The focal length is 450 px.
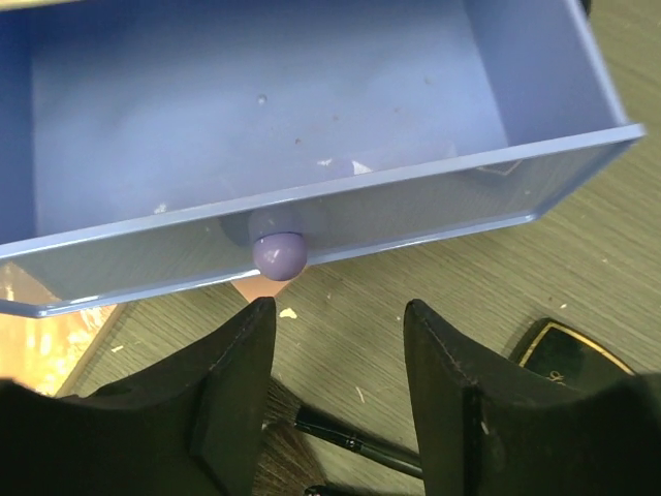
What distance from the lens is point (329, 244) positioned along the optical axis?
175 mm

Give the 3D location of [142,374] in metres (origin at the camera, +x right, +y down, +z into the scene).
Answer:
(-0.035, 0.024, 0.084)

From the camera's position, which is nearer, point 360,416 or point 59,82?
point 59,82

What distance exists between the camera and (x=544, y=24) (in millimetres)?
161

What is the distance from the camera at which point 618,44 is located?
314mm

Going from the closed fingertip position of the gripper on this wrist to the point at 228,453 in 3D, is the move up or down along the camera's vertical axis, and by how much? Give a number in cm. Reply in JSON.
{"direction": "down", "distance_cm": 2.1}

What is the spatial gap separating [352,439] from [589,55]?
216 mm

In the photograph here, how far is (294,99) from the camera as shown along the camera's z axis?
0.21 meters

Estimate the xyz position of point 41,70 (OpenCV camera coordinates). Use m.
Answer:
(-0.141, -0.087, 0.223)

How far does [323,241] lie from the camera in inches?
6.66

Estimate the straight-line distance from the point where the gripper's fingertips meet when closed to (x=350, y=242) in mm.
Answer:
34

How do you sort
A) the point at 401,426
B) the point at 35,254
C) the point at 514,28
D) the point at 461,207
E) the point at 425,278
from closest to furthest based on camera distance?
the point at 35,254
the point at 461,207
the point at 514,28
the point at 401,426
the point at 425,278

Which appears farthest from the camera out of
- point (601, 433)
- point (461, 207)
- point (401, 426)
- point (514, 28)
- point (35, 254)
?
point (401, 426)

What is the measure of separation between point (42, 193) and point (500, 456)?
217 mm

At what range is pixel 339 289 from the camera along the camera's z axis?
0.28m

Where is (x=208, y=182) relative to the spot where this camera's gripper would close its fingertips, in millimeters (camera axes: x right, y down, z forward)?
(-56, -49, 52)

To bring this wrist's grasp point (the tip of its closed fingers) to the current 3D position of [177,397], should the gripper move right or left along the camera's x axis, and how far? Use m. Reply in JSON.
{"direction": "left", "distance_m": 0.025}

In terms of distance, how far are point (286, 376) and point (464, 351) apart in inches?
7.48

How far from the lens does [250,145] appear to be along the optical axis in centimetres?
20.5

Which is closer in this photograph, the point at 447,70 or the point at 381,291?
the point at 447,70

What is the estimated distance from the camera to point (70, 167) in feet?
0.68

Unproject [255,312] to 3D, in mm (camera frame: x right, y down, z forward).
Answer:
(-21, 18, 125)

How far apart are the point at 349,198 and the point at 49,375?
9.37 inches

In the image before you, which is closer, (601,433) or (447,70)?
(601,433)

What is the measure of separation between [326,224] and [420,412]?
67mm

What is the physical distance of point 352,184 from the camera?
0.12 meters

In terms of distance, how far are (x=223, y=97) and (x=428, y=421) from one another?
0.17m
